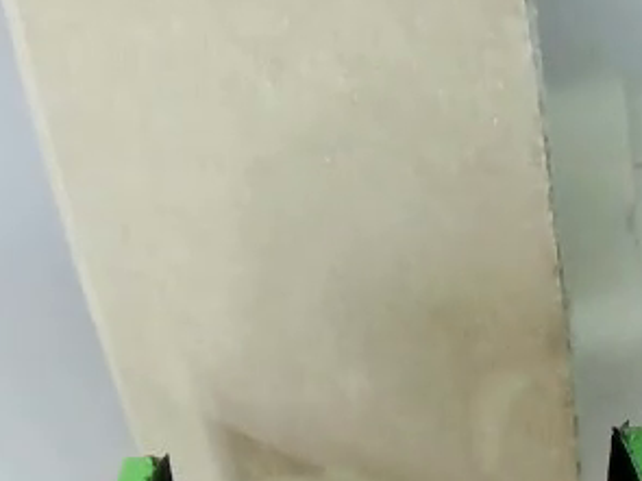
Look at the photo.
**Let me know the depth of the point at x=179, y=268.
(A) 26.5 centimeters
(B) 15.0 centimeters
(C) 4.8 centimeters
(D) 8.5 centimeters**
(B) 15.0 centimeters

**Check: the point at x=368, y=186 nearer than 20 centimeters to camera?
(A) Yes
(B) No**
(A) Yes

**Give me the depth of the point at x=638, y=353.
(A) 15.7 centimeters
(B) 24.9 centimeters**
(B) 24.9 centimeters

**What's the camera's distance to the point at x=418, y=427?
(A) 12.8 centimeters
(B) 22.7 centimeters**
(A) 12.8 centimeters

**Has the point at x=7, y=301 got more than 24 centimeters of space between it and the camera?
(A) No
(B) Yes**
(B) Yes

